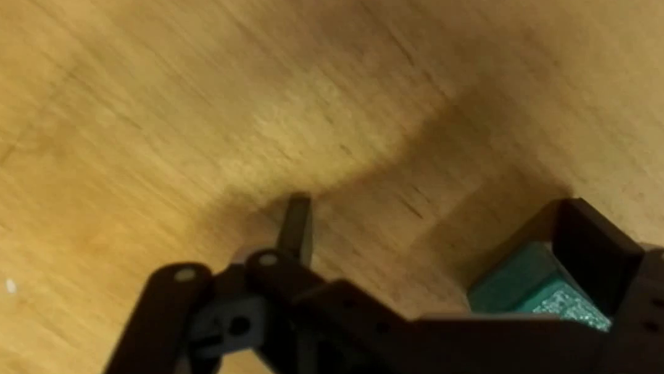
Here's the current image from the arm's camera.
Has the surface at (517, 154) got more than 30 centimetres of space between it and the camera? No.
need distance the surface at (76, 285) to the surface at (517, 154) Estimated: 17.2 centimetres.
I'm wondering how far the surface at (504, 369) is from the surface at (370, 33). Looks like 10.2 centimetres.
